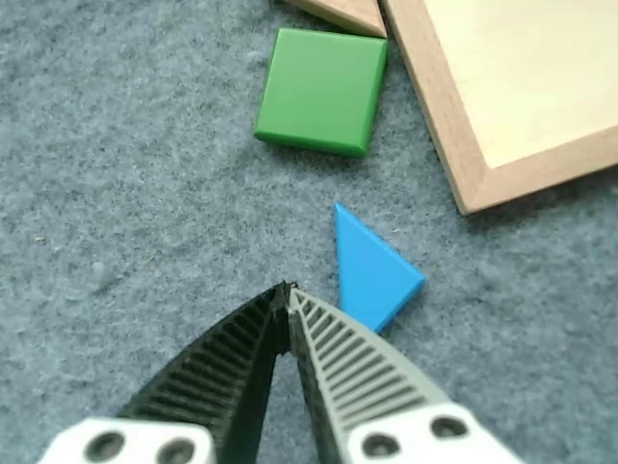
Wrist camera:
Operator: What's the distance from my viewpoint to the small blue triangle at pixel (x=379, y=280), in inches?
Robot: 4.9in
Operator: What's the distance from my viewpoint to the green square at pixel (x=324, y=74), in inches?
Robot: 5.2in
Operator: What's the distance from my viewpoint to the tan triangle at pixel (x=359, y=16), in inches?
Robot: 5.2in
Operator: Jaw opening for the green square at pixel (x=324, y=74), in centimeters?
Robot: 3.5cm
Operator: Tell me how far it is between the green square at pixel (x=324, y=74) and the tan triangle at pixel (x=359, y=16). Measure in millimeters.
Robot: 20mm
